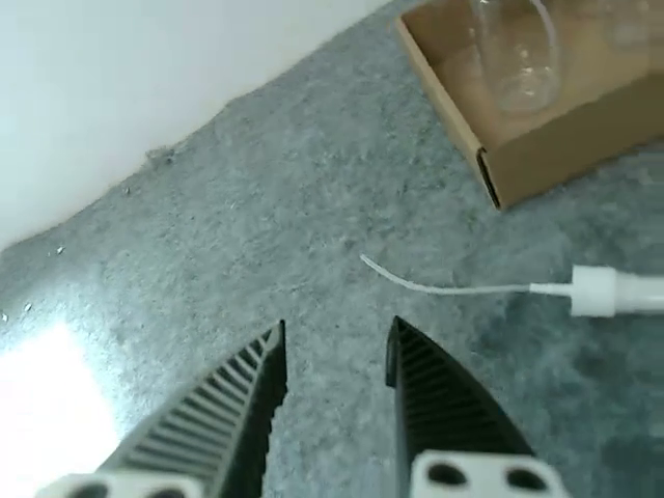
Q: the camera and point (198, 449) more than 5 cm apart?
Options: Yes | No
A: Yes
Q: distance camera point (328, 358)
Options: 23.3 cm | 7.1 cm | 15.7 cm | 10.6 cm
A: 23.3 cm
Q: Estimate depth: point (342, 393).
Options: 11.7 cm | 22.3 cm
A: 22.3 cm
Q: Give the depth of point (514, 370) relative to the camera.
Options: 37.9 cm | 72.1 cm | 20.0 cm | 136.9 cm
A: 20.0 cm
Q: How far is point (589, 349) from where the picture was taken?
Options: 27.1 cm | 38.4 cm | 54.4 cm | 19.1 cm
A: 19.1 cm
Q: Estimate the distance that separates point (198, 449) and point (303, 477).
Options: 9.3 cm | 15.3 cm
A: 15.3 cm
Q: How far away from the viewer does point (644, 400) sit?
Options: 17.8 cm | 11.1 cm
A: 17.8 cm
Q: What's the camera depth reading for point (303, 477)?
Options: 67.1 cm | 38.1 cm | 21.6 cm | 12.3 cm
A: 21.6 cm
